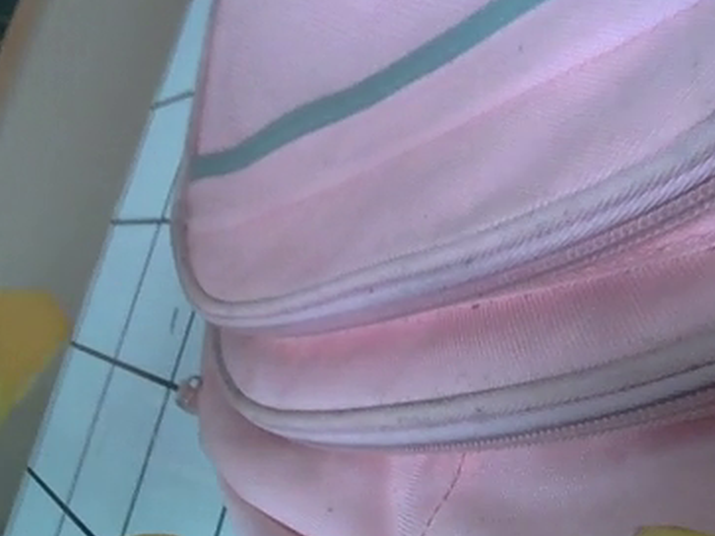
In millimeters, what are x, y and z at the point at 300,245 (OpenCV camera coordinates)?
(-14, -6, 200)

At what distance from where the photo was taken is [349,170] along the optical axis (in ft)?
0.641

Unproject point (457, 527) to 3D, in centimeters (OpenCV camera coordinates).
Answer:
(2.0, 5.1, 15.1)

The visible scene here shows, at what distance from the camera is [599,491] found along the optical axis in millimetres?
134

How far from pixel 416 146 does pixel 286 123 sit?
62mm

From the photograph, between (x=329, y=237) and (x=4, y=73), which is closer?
(x=329, y=237)

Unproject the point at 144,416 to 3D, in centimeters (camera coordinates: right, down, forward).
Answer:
(-12.4, 8.7, 45.7)

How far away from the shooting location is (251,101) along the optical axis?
250 mm

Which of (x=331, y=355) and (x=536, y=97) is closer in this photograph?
(x=536, y=97)

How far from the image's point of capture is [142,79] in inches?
27.44

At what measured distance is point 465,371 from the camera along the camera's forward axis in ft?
0.492

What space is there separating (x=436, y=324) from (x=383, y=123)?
2.19 inches

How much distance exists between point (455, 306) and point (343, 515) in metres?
0.056

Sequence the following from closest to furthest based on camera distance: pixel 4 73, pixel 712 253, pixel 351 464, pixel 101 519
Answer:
pixel 712 253 → pixel 351 464 → pixel 101 519 → pixel 4 73

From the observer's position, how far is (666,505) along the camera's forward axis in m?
0.124

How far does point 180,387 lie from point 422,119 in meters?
0.286

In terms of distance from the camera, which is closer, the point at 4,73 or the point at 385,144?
the point at 385,144

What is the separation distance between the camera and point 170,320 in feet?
1.557

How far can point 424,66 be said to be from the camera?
18.3 cm

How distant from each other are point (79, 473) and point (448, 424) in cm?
42.4

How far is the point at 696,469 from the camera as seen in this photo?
0.403 ft

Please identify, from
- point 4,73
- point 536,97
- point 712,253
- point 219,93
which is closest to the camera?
point 712,253

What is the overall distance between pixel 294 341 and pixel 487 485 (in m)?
0.067
